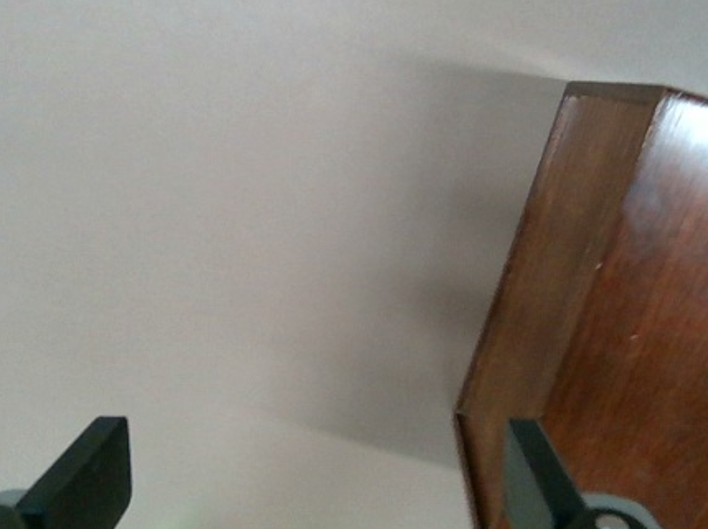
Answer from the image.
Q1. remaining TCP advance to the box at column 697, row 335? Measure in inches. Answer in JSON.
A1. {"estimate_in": 9}

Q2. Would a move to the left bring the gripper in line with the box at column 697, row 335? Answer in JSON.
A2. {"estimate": false}

